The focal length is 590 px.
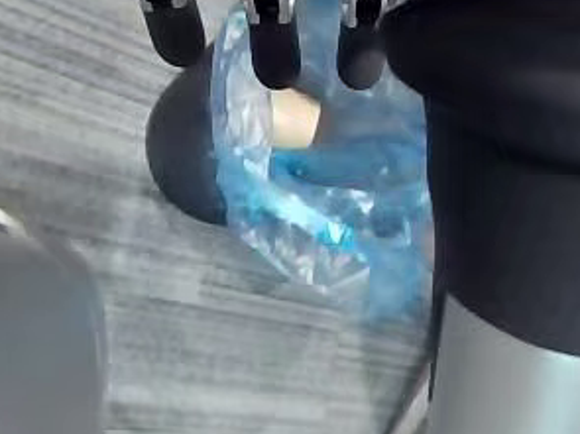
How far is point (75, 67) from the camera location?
0.602 m

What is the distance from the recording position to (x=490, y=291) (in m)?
0.072

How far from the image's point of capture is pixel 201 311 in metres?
0.670

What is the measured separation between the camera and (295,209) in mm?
380

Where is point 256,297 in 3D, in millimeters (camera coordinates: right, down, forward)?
(-35, 90, 698)

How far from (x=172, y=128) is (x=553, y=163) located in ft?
1.903

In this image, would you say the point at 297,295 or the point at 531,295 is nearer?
the point at 531,295

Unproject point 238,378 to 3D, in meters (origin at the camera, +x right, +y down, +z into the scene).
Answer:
(-0.052, 0.175, 0.691)

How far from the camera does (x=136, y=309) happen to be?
2.102 feet

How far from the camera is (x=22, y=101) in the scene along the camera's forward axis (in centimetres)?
58.6

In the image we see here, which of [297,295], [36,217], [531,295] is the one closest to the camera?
[531,295]

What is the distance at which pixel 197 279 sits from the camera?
66.8cm

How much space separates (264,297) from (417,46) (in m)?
0.645

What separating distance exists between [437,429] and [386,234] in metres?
0.351

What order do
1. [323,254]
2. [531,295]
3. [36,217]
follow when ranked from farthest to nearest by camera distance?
1. [36,217]
2. [323,254]
3. [531,295]

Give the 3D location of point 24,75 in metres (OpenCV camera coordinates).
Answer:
(-0.240, -0.132, 0.585)

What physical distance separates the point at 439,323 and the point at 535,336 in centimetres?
2.1

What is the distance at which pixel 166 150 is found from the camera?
2.044 ft

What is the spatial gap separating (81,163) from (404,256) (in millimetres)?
351

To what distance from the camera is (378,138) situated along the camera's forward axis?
1.793 ft

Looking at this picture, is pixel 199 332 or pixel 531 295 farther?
pixel 199 332

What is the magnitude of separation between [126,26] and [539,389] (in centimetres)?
62.0

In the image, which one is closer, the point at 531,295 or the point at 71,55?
the point at 531,295
